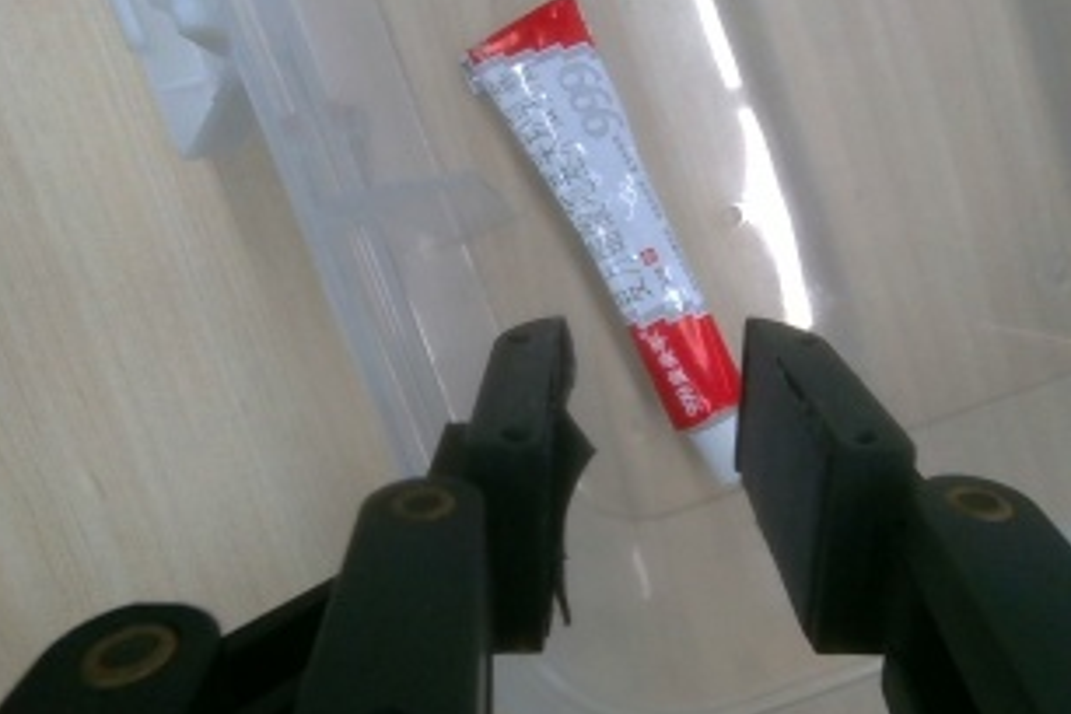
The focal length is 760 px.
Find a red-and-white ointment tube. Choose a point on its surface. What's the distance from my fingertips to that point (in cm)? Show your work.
Where the fingertips would meet: pixel (643, 373), depth ≈ 11.2 cm
Red-and-white ointment tube: pixel (537, 64), depth ≈ 19.0 cm
Forward = object depth − fingertip depth = 19.0 − 11.2 = 7.8 cm
Right of the fingertips ≈ -2.0 cm
Down from the fingertips ≈ -7.2 cm
Straight-line distance = √(forward² + right² + down²) = √(7.8² + (-2.0)² + (-7.2)²) = 10.8 cm
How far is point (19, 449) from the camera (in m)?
0.212
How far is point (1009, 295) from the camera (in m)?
0.210
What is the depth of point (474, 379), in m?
0.211
